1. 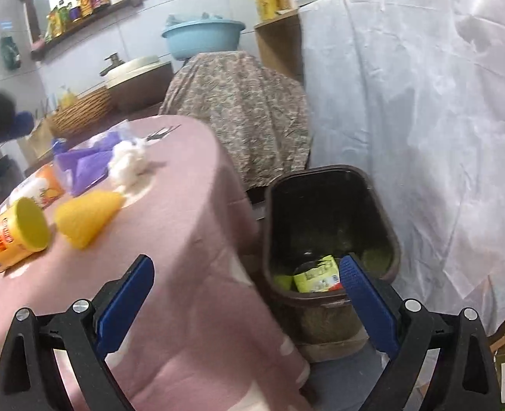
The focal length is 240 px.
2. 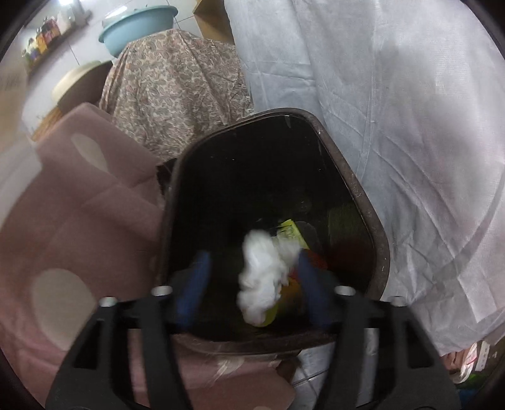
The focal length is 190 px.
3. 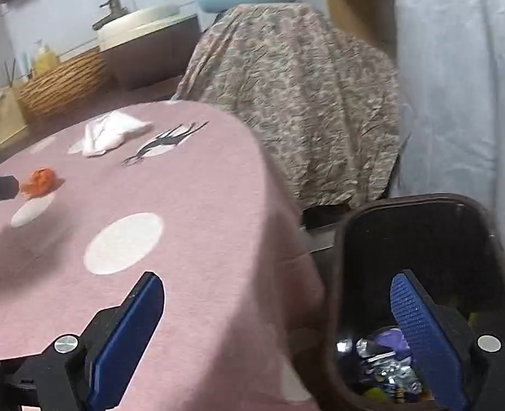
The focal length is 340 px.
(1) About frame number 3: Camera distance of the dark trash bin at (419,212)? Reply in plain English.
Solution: 43.7cm, roughly.
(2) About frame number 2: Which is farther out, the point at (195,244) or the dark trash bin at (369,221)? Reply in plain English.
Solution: The point at (195,244).
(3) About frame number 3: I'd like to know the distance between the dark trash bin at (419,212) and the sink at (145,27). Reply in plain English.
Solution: About 68.6cm apart.
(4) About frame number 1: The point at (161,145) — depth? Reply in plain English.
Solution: 36.4cm, roughly.
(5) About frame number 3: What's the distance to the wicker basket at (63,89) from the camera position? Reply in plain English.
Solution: Its depth is about 79.3cm.
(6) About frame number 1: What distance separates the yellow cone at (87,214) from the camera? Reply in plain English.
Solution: Looks like 20.5cm.
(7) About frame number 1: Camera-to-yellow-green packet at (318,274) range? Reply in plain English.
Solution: The depth is 63.0cm.
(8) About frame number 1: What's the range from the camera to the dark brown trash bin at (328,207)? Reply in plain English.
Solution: The dark brown trash bin at (328,207) sits about 54.6cm away.
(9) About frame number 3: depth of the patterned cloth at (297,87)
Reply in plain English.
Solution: About 76.5cm from the camera.
